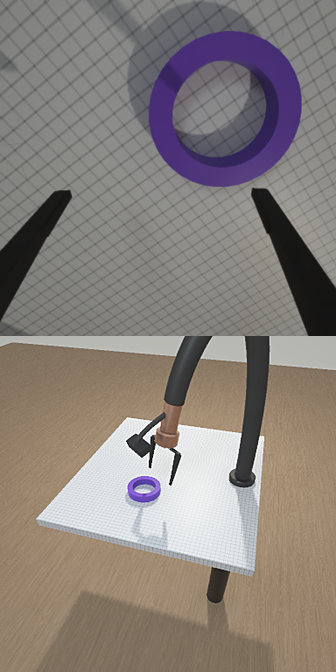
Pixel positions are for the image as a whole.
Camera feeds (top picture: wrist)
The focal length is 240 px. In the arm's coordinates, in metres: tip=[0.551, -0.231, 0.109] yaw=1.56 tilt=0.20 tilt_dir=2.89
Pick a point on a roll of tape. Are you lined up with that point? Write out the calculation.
Roll of tape: at (274, 122)
Going straight down, the gripper lands at: (163, 150)
Error right in the picture ≈ 0.083 m
Error up in the picture ≈ 0.025 m
Picture right, in the arm's axes = (cos(yaw), sin(yaw)) = (cos(1.56), sin(1.56)) = (0.011, 1.000)
Picture up, in the arm's axes = (-sin(yaw), cos(yaw)) = (-1.000, 0.011)
Move = error right × picture right + error up × picture up = 0.083 × (0.011, 1.000) + 0.025 × (-1.000, 0.011) = (-0.024, 0.083) m
New position = tip + move = (0.551, -0.231) + (-0.024, 0.083) = (0.527, -0.148) m
Distance to move = √((-0.024)² + 0.083²) = 0.086 m
Lined up (within 0.02 m)? 0.086 ≥ 0.02, so no
